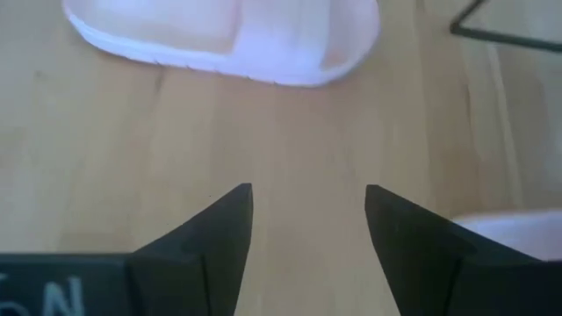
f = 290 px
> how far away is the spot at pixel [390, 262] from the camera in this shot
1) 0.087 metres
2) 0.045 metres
1
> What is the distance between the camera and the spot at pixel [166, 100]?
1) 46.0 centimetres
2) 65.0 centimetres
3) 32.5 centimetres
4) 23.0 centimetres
4
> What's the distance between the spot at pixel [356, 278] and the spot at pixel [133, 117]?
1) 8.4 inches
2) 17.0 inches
1
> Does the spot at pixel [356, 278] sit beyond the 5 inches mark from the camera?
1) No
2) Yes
2
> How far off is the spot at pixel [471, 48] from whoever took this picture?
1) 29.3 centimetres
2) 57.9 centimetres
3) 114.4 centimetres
1
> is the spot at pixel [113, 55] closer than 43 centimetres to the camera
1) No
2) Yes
2
